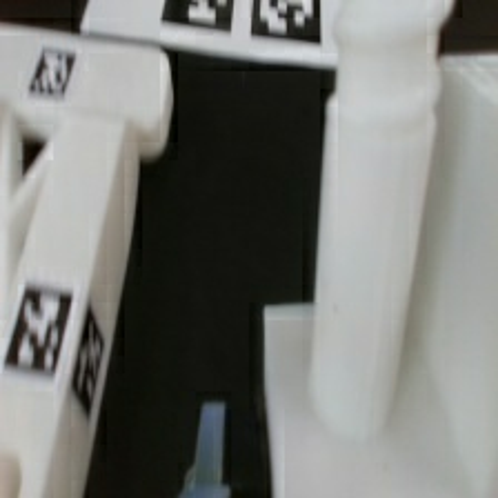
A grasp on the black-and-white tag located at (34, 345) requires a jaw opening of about 2 centimeters.
